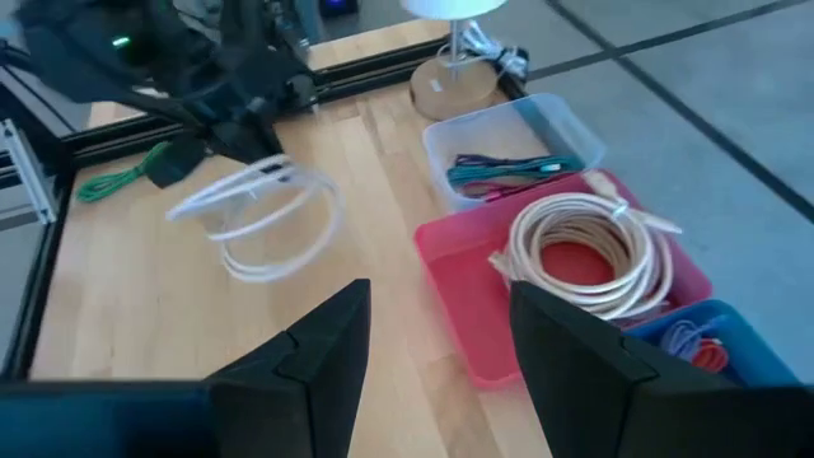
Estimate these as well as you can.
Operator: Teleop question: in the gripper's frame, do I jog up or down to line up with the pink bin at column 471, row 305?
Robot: Down.
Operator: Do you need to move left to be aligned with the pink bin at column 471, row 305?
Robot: Nope.
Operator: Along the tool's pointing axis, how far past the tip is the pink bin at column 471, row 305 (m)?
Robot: Around 0.317 meters.
